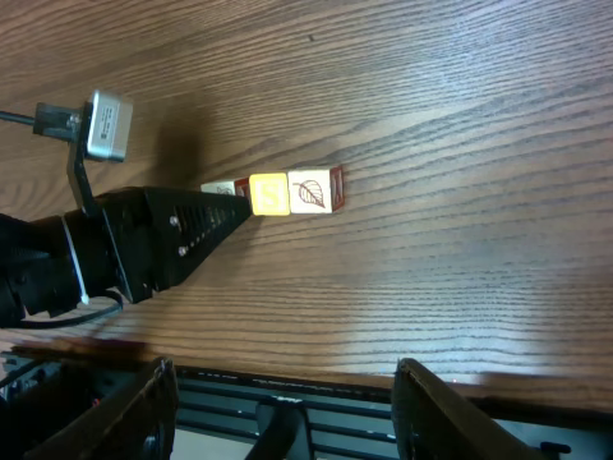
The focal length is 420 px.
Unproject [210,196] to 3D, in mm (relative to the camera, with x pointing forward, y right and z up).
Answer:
(284, -67, 23)

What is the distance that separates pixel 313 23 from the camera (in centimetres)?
28.6

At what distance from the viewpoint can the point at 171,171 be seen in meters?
0.36

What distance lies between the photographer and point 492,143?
263mm

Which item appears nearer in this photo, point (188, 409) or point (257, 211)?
point (257, 211)

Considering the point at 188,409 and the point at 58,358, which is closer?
the point at 188,409

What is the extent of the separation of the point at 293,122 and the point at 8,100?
33.6 centimetres

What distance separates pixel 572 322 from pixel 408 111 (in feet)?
0.56

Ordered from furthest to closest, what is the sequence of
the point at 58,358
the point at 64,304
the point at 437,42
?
the point at 58,358, the point at 437,42, the point at 64,304

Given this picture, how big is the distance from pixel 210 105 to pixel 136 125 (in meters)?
0.08

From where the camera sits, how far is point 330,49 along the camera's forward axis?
0.29 m

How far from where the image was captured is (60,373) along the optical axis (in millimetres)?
426

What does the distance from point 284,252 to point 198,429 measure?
205mm

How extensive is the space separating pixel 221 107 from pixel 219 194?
0.272ft

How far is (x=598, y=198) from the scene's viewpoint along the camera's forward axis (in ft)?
0.82

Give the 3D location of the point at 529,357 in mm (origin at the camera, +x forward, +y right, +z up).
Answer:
(284, 148, -85)

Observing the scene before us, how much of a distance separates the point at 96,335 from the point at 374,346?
12.55 inches

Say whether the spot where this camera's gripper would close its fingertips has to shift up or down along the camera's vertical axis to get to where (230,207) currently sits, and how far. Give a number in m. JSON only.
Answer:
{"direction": "up", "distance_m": 0.051}

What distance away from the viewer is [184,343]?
1.323 ft

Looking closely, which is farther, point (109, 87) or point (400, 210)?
point (109, 87)

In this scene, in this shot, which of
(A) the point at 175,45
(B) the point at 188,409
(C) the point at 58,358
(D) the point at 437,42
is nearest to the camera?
(D) the point at 437,42

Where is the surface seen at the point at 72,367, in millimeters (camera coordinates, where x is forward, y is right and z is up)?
(432, -254, -149)

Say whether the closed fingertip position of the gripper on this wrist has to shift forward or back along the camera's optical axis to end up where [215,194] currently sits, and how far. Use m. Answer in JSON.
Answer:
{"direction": "forward", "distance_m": 0.192}

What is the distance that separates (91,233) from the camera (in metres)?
0.24

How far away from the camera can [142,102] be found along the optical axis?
35.7 centimetres

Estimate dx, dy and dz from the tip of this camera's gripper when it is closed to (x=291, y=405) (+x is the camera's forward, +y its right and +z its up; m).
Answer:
(0.250, -0.007, -0.112)

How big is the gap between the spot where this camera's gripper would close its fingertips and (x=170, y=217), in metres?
0.19
